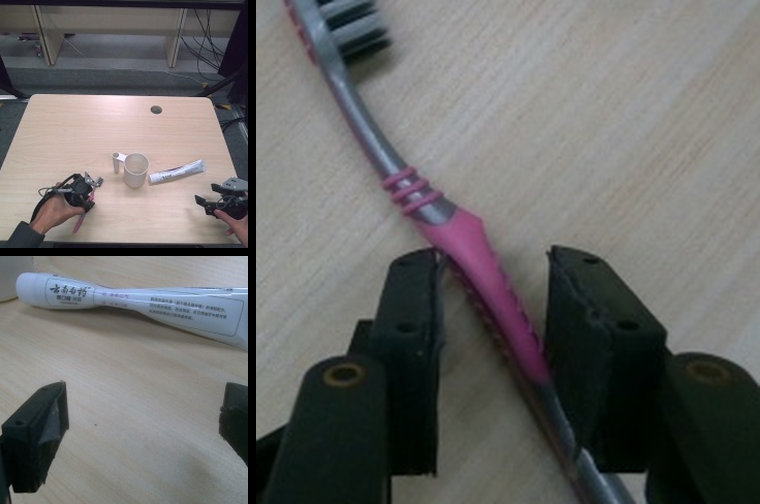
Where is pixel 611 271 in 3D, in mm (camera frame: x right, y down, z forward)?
(17, 3, 87)

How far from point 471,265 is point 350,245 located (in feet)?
0.095

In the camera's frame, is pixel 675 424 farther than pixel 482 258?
No

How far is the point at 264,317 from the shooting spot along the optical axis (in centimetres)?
10.9

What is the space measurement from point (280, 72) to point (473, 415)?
0.089m

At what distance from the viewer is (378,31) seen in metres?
0.112

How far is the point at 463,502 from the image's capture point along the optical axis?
0.111m

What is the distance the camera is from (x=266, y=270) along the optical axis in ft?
0.360

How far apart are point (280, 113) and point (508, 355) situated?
0.244 ft

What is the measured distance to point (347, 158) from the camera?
0.113m

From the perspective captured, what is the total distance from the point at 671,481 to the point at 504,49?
0.094 metres

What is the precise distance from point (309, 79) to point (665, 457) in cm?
10.3

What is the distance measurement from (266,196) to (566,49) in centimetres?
7.6

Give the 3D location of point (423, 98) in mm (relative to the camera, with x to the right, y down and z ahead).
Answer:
(-19, -35, 116)

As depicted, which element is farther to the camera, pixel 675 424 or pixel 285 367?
pixel 285 367

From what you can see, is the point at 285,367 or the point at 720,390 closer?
the point at 720,390

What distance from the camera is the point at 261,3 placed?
0.113 metres

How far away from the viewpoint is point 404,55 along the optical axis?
11.6 cm

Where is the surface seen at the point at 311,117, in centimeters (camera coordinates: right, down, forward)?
(-4.5, -3.0, 11.3)

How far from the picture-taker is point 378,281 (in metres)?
0.112

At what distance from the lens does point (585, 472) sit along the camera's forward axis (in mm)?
100
